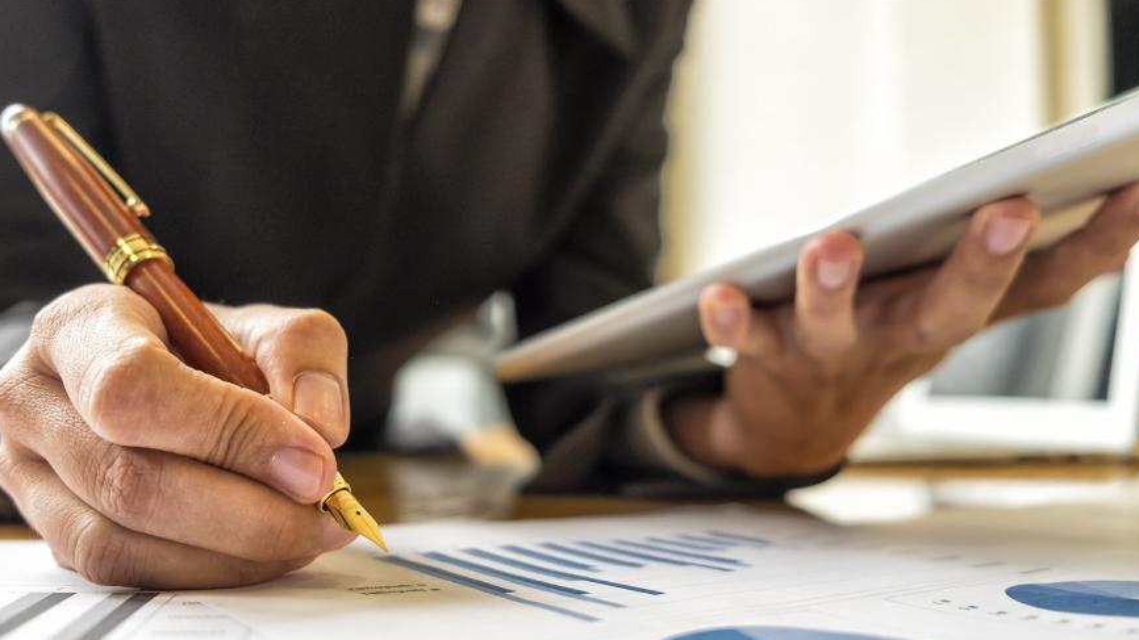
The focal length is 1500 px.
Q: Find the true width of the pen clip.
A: 0.3cm.
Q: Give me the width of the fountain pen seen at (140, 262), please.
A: 1.4cm.
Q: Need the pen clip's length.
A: 3.7cm.
